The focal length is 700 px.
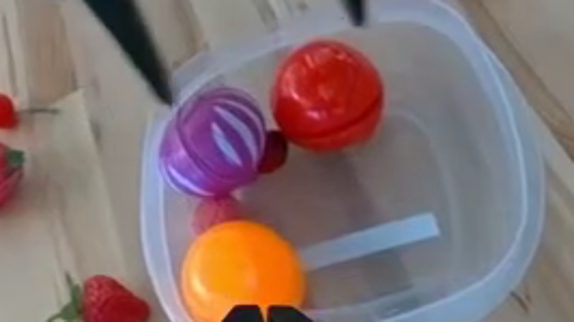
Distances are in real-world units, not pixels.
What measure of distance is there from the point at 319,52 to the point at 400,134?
0.060 meters

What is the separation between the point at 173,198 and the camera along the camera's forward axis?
0.370 meters

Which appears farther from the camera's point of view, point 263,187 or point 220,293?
point 263,187

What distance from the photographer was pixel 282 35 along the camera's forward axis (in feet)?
1.334

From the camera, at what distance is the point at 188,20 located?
1.431ft

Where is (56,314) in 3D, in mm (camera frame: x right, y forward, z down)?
(-122, 353, 81)

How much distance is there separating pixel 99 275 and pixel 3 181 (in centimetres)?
9.8

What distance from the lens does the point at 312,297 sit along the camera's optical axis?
32.0 cm

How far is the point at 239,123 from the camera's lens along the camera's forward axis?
313mm

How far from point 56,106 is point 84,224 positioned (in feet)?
0.308

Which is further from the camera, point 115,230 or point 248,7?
point 248,7

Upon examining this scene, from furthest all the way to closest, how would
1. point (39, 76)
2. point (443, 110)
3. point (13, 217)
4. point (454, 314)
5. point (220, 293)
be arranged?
point (39, 76), point (13, 217), point (443, 110), point (454, 314), point (220, 293)

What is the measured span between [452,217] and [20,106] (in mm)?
283

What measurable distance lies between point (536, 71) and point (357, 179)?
0.097 metres

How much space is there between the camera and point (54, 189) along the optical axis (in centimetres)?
39.9

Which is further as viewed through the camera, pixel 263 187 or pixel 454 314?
pixel 263 187

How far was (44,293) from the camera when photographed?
0.364m

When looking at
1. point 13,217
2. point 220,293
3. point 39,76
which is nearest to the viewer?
point 220,293

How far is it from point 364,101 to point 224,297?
0.109 metres

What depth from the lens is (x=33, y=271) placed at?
14.71 inches

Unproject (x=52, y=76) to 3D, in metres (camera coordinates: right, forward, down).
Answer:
(-0.154, 0.448, -0.056)

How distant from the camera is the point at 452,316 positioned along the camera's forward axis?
0.299 meters

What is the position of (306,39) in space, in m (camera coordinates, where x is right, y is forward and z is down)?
(0.009, 0.400, -0.067)
